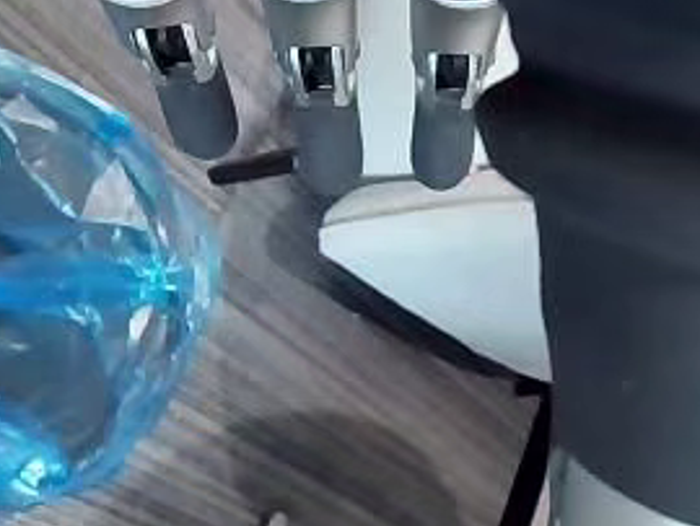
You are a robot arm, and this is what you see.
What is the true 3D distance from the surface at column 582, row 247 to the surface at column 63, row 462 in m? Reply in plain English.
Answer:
Looks like 0.403 meters.
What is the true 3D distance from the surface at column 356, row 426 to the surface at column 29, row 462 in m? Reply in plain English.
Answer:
Looks like 0.544 meters.
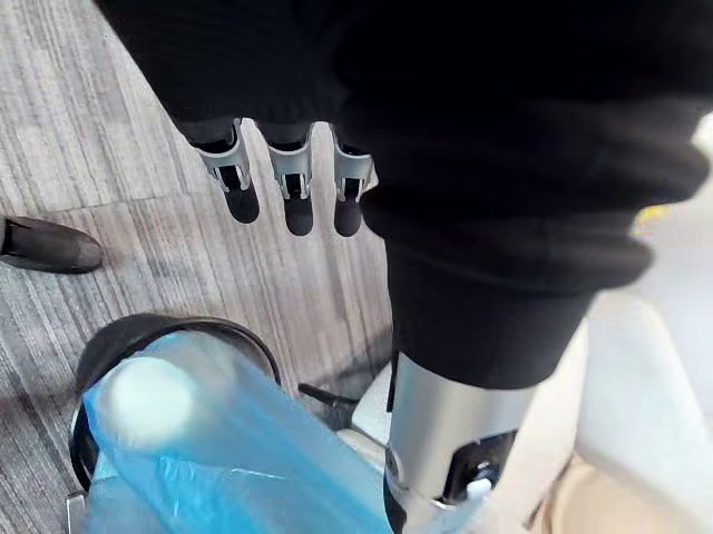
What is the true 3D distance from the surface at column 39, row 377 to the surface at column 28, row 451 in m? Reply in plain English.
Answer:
Looks like 0.097 meters.
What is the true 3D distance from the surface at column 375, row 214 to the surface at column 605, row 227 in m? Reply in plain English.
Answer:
Looks like 0.037 meters.
